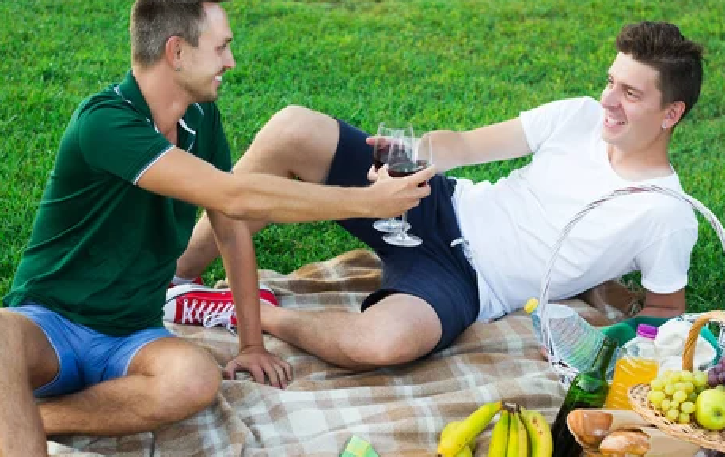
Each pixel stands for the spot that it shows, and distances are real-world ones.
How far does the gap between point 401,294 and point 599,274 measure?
0.91 m

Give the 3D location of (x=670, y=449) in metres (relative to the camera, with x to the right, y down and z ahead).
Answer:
(1.04, 0.75, 3.88)

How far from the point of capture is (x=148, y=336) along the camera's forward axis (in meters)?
4.52

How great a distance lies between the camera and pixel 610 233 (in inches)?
198

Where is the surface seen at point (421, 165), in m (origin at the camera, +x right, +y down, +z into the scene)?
(0.23, -0.24, 4.39)

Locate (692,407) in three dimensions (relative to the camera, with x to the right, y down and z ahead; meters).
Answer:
(1.09, 0.59, 3.79)

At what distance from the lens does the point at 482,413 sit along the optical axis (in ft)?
14.4

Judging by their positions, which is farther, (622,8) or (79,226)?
(622,8)

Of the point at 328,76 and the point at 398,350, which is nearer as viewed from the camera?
the point at 398,350

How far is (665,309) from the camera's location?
510 cm

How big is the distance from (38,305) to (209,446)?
840 millimetres

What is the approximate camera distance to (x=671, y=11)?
34.6ft

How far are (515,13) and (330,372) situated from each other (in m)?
6.32

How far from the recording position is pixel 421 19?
10443mm

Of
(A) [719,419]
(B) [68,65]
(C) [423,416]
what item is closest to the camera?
(A) [719,419]

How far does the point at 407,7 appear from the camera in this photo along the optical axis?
425 inches

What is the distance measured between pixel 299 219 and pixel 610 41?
20.1 feet

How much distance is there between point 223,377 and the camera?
495cm

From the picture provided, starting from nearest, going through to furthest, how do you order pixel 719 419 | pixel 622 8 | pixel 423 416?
pixel 719 419 < pixel 423 416 < pixel 622 8

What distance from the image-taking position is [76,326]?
4.41 m

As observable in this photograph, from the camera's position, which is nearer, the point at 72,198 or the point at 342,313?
the point at 72,198

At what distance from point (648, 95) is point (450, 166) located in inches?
37.4

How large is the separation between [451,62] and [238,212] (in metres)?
5.47
